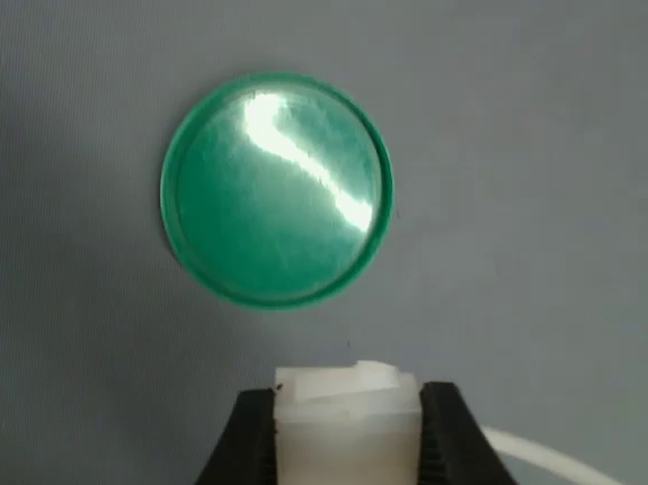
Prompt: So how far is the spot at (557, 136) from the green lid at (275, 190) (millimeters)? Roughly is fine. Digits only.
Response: 114

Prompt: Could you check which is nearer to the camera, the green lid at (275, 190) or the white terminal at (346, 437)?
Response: white terminal

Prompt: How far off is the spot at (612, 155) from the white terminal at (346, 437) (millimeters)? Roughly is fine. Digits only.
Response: 209

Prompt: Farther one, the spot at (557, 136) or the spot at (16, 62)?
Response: spot at (557, 136)

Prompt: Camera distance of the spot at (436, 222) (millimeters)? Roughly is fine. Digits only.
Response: 272

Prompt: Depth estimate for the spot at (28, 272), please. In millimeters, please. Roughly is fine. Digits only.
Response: 250

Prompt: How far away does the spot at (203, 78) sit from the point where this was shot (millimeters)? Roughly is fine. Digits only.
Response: 248

